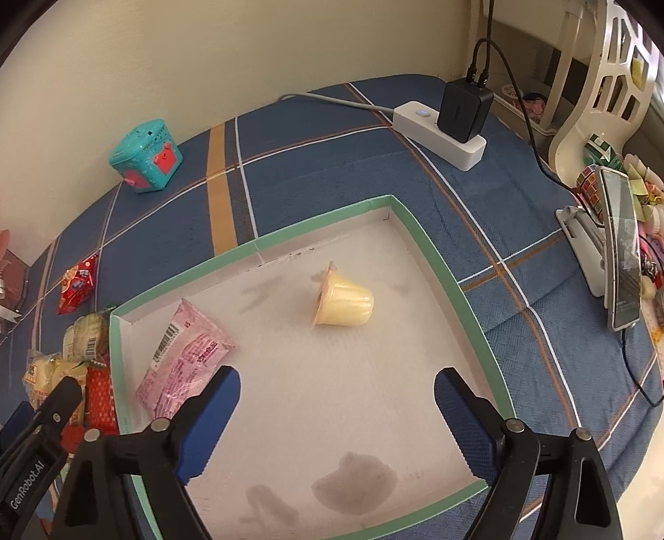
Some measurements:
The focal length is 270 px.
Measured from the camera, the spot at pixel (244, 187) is 28.0 centimetres away.
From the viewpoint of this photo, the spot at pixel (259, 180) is 28.2 centimetres away.
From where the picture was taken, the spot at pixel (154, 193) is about 31.6 centimetres away.
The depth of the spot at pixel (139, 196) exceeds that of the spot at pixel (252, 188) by 4.3 centimetres.
